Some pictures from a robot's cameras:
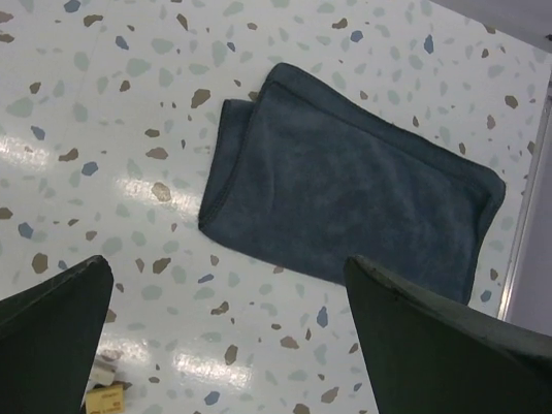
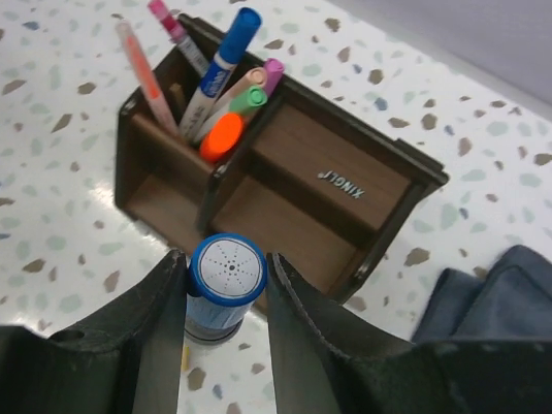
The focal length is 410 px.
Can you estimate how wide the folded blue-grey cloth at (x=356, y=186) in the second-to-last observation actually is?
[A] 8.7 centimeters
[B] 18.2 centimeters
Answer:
[B]
